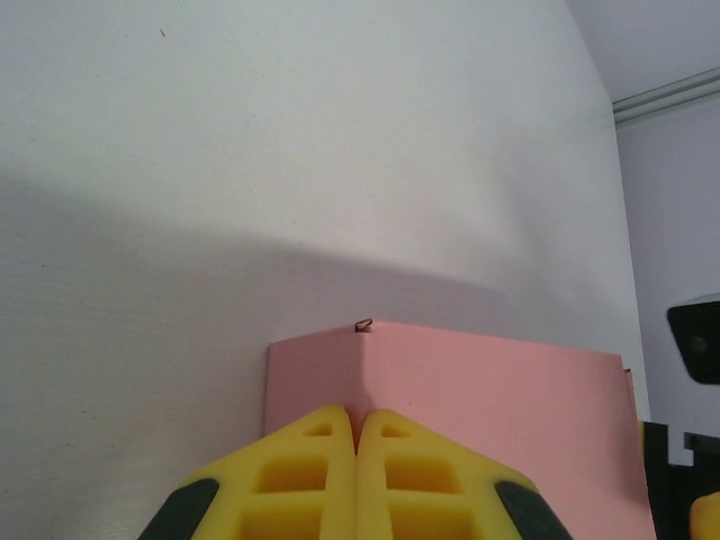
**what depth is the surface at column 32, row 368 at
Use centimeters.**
8

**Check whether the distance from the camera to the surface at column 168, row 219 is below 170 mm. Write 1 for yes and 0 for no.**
1

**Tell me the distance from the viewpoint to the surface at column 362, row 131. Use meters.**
0.17

